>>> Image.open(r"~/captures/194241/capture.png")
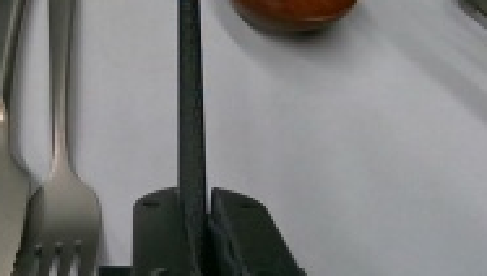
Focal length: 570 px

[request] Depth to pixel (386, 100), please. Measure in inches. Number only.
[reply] 7.7
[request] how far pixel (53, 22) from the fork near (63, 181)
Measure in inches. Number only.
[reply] 2.8
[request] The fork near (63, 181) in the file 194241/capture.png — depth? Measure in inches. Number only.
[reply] 6.6
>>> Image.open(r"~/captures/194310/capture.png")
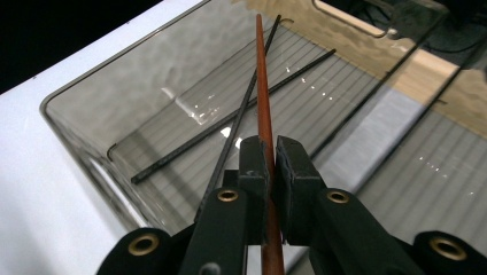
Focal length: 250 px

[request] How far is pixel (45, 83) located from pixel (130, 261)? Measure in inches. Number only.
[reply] 12.5
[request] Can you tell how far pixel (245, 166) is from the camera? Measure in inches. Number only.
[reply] 3.1
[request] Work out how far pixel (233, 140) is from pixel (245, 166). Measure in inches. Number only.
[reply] 5.7
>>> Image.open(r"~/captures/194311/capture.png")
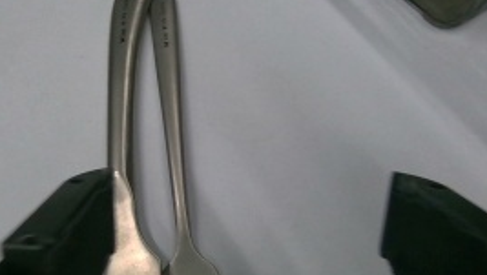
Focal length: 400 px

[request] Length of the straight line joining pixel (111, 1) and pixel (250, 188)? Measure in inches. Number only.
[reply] 4.8
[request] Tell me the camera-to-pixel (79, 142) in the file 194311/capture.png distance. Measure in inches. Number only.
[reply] 6.3
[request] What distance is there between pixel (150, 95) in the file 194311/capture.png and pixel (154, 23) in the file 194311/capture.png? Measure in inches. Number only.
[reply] 1.5
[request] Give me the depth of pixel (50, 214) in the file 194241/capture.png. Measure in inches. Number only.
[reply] 6.2
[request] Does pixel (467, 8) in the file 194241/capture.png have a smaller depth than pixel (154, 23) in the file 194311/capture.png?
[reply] no
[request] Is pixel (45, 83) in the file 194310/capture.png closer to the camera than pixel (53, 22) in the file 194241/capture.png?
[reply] no
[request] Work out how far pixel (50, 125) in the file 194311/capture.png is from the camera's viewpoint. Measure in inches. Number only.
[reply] 6.5
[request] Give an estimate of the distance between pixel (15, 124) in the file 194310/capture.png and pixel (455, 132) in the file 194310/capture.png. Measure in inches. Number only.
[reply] 16.6
